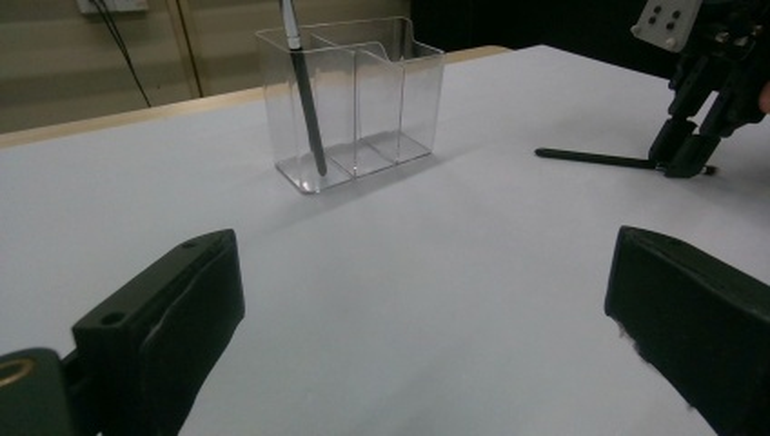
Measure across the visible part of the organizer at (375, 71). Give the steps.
Actual size ≈ 13.3 cm
Opposite edges: (267, 114), (440, 91)
Size in pixels = √((440 − 267)² + (114 − 91)²) = 175 px
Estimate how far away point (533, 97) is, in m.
0.470
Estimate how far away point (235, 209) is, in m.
0.272
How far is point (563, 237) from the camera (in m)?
0.263
